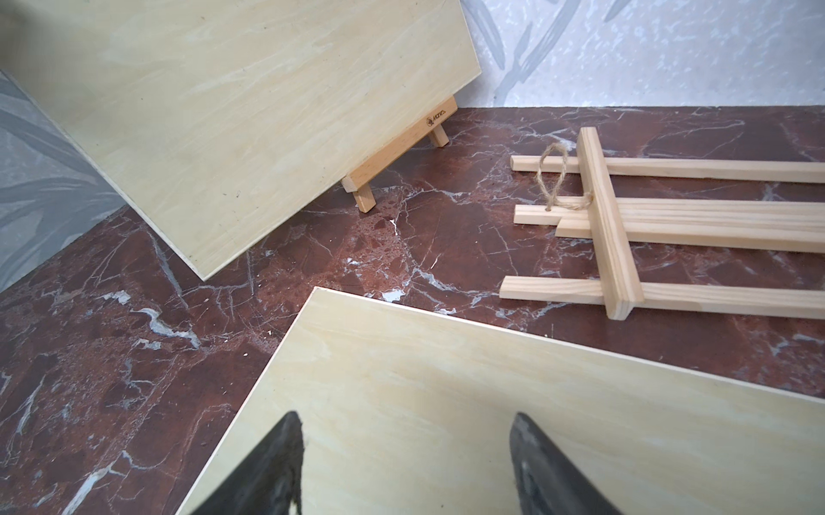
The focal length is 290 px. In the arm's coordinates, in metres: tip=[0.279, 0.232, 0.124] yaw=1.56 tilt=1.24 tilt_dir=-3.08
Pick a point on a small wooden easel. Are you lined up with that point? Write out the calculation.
Small wooden easel: at (399, 148)
Spot straight below the gripper: (441, 484)
Error right in the image ≈ -0.019 m
Error up in the image ≈ 0.302 m
Image right, in the arm's axes = (cos(yaw), sin(yaw)) = (cos(1.56), sin(1.56)) = (0.011, 1.000)
Image up, in the arm's axes = (-sin(yaw), cos(yaw)) = (-1.000, 0.011)
Move = error right · image right + error up · image up = -0.019 · (0.011, 1.000) + 0.302 · (-1.000, 0.011) = (-0.302, -0.016) m
Target = tip + move = (0.279, 0.232) + (-0.302, -0.016) = (-0.023, 0.216) m
Length of the move = √((-0.302)² + (-0.016)²) = 0.302 m
Lined up (within 0.02 m)? 0.302 ≥ 0.02, so no
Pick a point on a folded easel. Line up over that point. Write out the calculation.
Folded easel: at (669, 223)
Spot straight below the gripper: (441, 484)
Error right in the image ≈ 0.211 m
Error up in the image ≈ 0.165 m
Image right, in the arm's axes = (cos(yaw), sin(yaw)) = (cos(1.56), sin(1.56)) = (0.011, 1.000)
Image up, in the arm's axes = (-sin(yaw), cos(yaw)) = (-1.000, 0.011)
Move = error right · image right + error up · image up = 0.211 · (0.011, 1.000) + 0.165 · (-1.000, 0.011) = (-0.163, 0.213) m
Target = tip + move = (0.279, 0.232) + (-0.163, 0.213) = (0.116, 0.445) m
Length of the move = √((-0.163)² + 0.213²) = 0.268 m
Lined up already (within 0.02 m)? 0.268 ≥ 0.02, so no
